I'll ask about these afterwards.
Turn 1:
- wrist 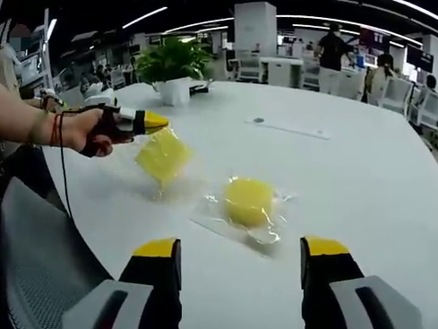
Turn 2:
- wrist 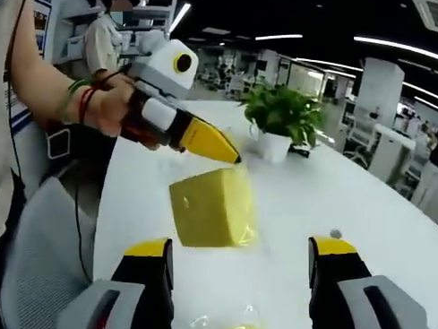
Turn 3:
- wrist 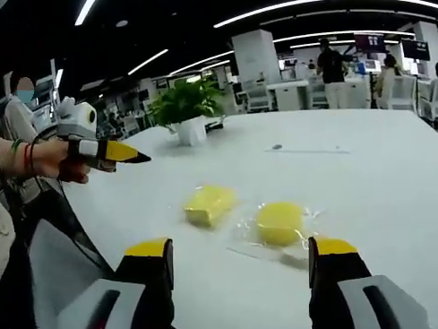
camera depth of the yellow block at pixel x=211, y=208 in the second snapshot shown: 16 cm
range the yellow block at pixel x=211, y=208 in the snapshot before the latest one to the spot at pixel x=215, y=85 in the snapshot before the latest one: 639 cm
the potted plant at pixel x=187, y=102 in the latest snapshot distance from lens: 83 cm
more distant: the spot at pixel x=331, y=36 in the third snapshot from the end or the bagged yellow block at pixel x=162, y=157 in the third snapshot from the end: the spot at pixel x=331, y=36 in the third snapshot from the end
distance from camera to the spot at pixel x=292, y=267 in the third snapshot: 24 cm
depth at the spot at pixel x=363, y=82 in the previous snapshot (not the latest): 382 cm
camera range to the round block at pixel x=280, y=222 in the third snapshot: 28 cm
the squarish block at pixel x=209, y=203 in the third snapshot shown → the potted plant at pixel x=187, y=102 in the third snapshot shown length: 59 cm
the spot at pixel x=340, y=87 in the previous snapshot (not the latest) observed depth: 445 cm
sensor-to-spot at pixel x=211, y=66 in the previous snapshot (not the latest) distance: 571 cm
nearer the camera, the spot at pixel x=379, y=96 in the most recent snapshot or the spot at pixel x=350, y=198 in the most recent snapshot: the spot at pixel x=350, y=198 in the most recent snapshot
